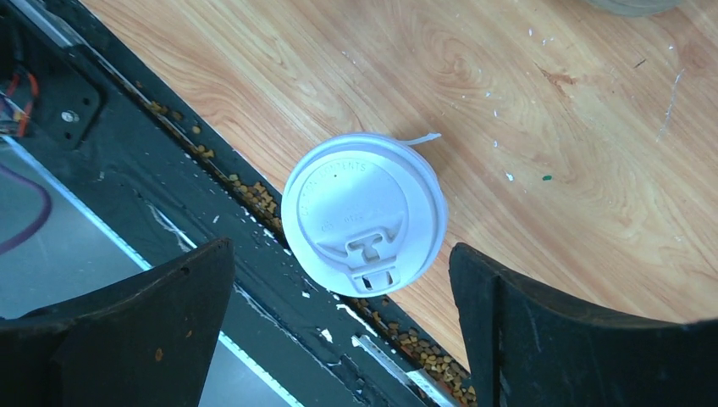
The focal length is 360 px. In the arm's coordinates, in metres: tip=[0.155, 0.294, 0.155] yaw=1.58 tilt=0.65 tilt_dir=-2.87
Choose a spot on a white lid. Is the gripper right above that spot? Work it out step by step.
White lid: at (365, 214)
Going straight down, the gripper lands at: (358, 219)
Error right in the image ~ 0.003 m
Error up in the image ~ 0.003 m
Image right, in the arm's axes = (cos(yaw), sin(yaw)) = (cos(1.58), sin(1.58)) = (-0.009, 1.000)
Image up, in the arm's axes = (-sin(yaw), cos(yaw)) = (-1.000, -0.009)
Move = error right * image right + error up * image up = 0.003 * (-0.009, 1.000) + 0.003 * (-1.000, -0.009) = (-0.003, 0.003) m
Goal = tip + move = (0.155, 0.294) + (-0.003, 0.003) = (0.152, 0.297) m
Distance to move = sqrt((-0.003)**2 + 0.003**2) = 0.004 m
Lined up (within 0.02 m)? 0.004 < 0.02, so yes
